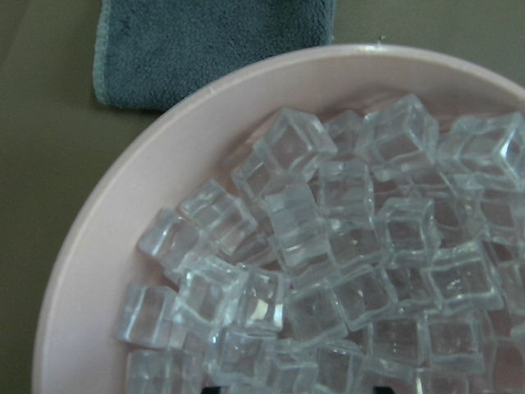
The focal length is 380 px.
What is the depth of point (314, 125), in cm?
15.3
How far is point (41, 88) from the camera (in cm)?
20.6
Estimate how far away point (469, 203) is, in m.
0.148
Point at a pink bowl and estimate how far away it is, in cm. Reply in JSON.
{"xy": [179, 152], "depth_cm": 13.1}
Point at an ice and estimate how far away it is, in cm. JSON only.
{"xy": [396, 144], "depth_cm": 14.9}
